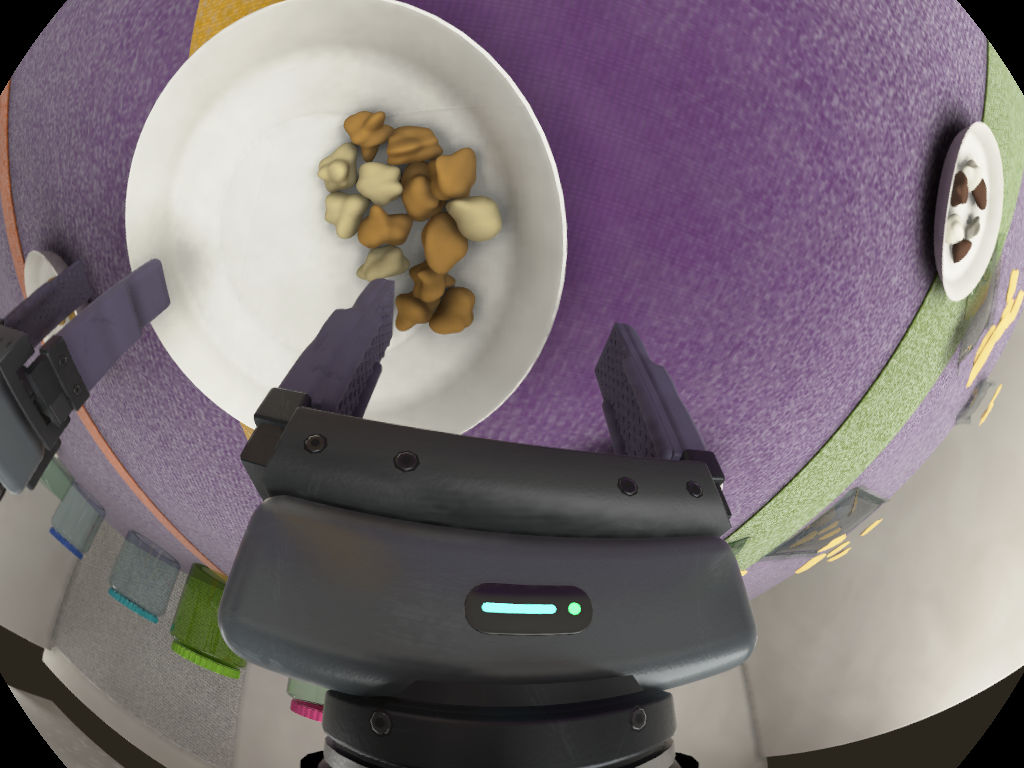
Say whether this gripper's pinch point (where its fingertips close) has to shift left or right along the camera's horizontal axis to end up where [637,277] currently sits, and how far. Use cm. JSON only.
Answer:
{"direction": "right", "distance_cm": 7.7}

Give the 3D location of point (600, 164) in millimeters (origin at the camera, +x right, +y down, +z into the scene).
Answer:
(44, -110, 150)

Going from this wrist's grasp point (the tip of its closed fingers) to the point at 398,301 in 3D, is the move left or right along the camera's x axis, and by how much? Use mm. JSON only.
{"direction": "left", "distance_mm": 55}

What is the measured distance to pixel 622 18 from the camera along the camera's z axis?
0.320 ft

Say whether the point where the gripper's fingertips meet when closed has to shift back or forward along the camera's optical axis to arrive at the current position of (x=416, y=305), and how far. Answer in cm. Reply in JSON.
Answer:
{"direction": "forward", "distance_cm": 2.0}

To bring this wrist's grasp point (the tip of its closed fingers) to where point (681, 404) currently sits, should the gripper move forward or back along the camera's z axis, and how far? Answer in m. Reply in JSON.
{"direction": "back", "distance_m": 0.040}

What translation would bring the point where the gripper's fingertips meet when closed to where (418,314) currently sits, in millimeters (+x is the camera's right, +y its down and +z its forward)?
(-43, -11, 22)

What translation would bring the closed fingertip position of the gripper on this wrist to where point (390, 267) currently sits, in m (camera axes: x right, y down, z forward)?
(-0.055, -0.033, 0.009)

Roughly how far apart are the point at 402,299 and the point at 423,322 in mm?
18

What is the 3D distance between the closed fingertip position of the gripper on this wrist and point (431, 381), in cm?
8.2

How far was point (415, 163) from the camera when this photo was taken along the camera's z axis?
137 millimetres

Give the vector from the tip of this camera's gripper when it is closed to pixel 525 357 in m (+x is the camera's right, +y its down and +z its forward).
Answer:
(0.011, 0.012, 0.022)

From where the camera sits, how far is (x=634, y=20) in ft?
0.320

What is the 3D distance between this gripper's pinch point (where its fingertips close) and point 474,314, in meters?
0.043

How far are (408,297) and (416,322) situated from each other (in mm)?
14

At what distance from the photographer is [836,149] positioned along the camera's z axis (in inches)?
4.75

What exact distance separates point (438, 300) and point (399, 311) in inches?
0.86

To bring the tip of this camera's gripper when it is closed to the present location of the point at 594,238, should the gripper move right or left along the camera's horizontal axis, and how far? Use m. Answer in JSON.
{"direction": "right", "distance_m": 0.049}

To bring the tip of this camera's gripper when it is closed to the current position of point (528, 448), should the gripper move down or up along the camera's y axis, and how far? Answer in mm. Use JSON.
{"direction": "down", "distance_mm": 37}

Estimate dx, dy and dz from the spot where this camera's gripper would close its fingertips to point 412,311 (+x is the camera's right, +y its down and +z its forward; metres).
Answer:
(-0.046, -0.012, 0.019)
